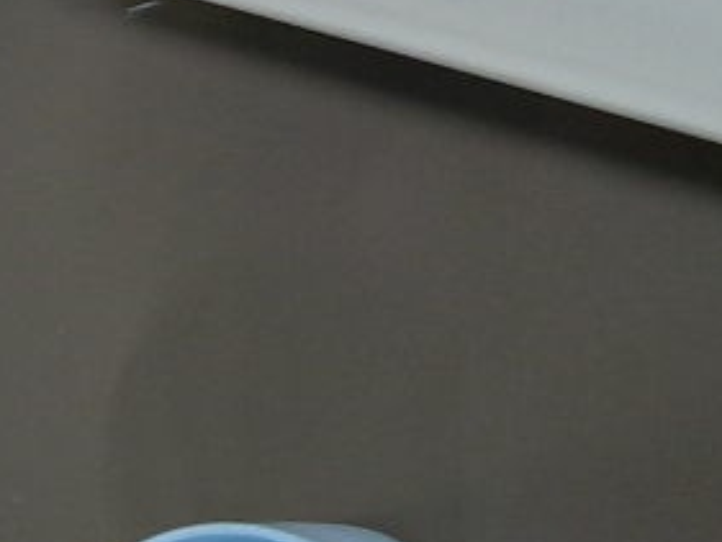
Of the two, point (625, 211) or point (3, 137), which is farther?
point (3, 137)

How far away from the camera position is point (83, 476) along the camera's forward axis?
299 millimetres

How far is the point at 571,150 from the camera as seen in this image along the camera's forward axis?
0.28 metres

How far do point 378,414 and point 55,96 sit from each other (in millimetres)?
119

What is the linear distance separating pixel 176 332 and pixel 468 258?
7.5 cm

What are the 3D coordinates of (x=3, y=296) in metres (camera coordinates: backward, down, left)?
(-0.308, 0.007, 0.093)

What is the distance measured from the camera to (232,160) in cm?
29.7

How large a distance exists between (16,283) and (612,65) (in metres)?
0.16

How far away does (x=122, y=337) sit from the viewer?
29.9 centimetres

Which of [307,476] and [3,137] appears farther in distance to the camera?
[3,137]

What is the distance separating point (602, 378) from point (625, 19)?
0.275ft

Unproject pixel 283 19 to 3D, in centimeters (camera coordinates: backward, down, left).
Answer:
(-28.8, -6.2, 1.9)

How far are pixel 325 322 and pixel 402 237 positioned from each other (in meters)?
0.03

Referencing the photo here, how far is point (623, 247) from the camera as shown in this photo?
0.897 ft

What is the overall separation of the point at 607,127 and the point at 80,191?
0.13 meters

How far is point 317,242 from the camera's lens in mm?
290

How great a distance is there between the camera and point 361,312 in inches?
11.27

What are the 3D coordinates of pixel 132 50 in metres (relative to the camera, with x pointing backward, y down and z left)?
(-0.305, -0.057, 0.059)

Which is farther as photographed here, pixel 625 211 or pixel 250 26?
pixel 250 26

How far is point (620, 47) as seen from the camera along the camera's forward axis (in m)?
0.28

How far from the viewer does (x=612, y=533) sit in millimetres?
269
